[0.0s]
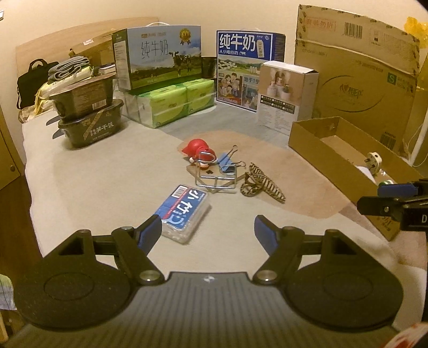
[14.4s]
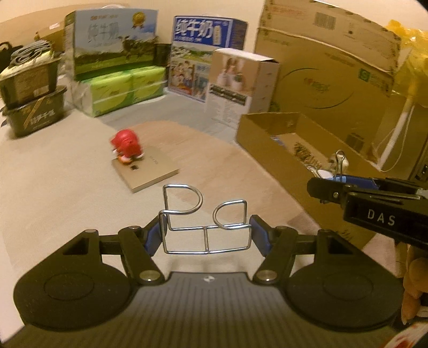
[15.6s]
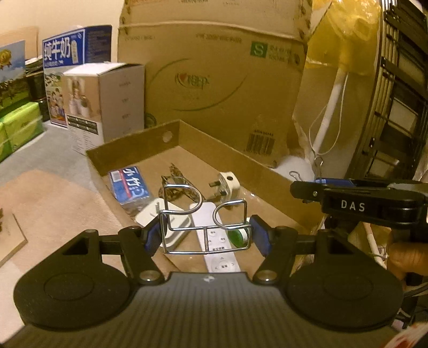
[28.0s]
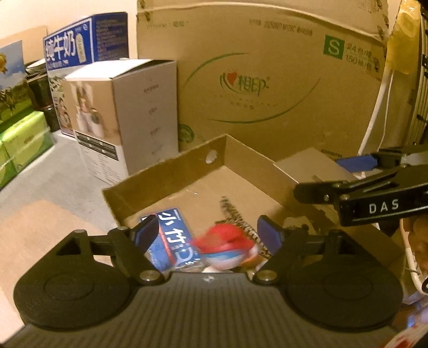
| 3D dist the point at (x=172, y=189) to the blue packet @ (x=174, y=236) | 95 mm |
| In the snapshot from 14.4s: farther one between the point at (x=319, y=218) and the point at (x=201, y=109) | the point at (x=201, y=109) |
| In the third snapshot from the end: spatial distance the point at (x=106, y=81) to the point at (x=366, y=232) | 606 mm |
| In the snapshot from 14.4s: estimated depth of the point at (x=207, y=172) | 339 mm |
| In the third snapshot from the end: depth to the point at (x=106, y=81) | 422 mm |
